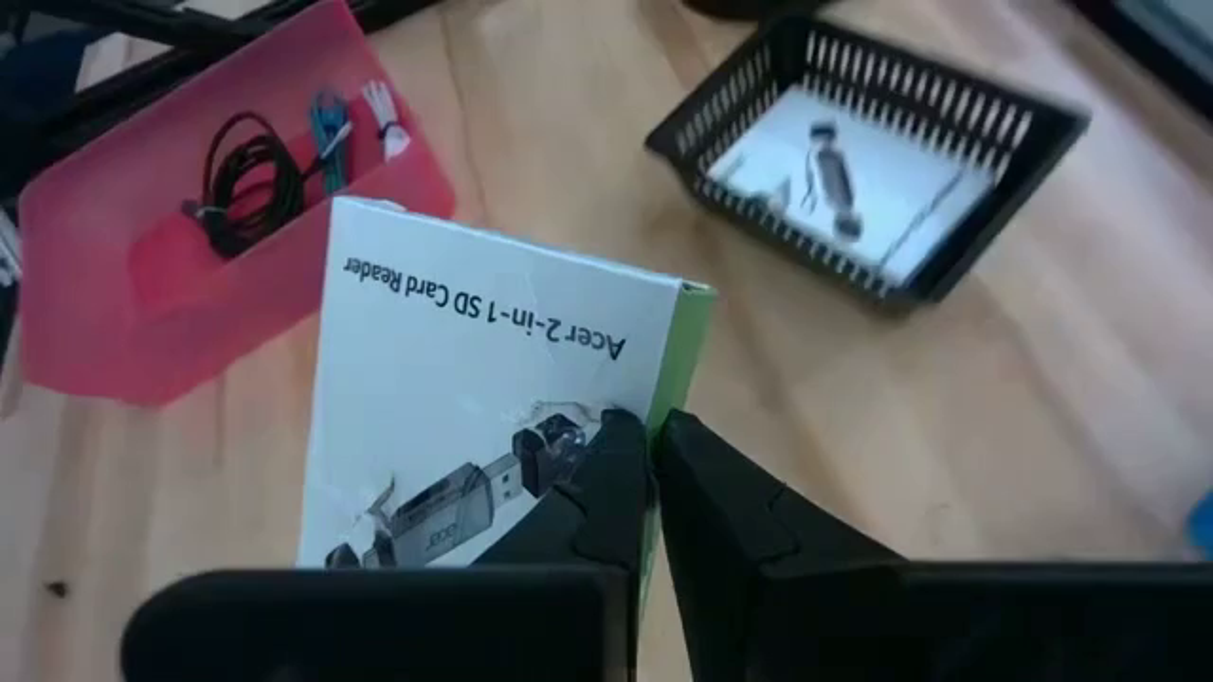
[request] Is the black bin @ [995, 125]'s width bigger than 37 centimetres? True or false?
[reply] False.
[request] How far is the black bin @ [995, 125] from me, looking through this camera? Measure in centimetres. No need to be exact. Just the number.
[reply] 28
